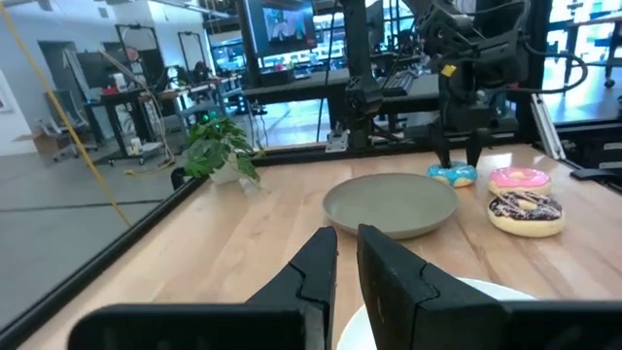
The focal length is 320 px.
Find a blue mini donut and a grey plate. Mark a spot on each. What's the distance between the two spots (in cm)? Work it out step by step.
Blue mini donut: pixel (459, 176), depth ≈ 52.8 cm
Grey plate: pixel (404, 203), depth ≈ 48.9 cm
Offset across the image ≈ 11.2 cm
Depth offset = 52.8 - 48.9 = 3.9 cm
Distance = √(offset across the image² + depth offset²) = √(11.2² + 3.9²) = 11.9 cm
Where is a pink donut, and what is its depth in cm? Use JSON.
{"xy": [510, 179], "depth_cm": 47.0}
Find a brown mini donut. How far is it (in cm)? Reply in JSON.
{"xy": [526, 214], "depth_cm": 38.1}
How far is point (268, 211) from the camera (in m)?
0.540
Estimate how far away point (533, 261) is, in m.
0.340
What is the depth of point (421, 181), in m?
0.523
